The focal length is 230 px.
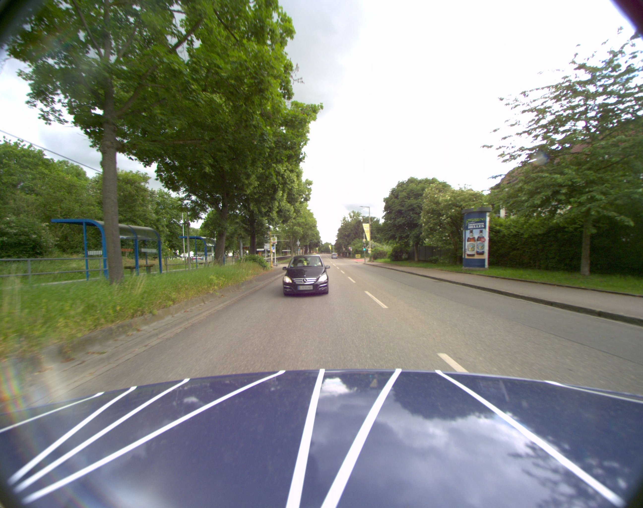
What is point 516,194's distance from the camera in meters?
10.5

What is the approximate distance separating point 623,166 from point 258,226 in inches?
742

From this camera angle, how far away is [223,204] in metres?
13.7

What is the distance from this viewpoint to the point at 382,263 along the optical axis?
3187 cm

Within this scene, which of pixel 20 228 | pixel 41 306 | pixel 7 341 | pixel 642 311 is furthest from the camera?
pixel 20 228

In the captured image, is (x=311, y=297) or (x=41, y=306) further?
(x=311, y=297)

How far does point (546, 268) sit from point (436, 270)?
20.6 feet

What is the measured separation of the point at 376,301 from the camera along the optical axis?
25.8 ft

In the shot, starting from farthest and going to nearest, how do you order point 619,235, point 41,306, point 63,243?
point 63,243 > point 619,235 > point 41,306

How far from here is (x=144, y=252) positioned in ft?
35.5

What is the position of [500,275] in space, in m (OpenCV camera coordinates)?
(9.60, 1.05, 12.17)

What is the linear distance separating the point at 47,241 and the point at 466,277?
29.1 meters

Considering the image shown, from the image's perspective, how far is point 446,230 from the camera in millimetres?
17613

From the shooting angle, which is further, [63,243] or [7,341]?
[63,243]

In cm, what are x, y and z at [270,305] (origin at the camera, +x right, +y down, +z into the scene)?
(-178, 168, 770)

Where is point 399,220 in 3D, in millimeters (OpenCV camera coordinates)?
(8120, -3837, 23848)

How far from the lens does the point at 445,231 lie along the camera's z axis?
687 inches

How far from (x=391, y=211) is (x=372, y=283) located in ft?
57.3

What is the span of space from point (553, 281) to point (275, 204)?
17.4m

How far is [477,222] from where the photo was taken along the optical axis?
14093 mm

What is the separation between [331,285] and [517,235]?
12.4m

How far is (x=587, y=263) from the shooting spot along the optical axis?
903cm

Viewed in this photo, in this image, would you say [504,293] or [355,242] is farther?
[355,242]
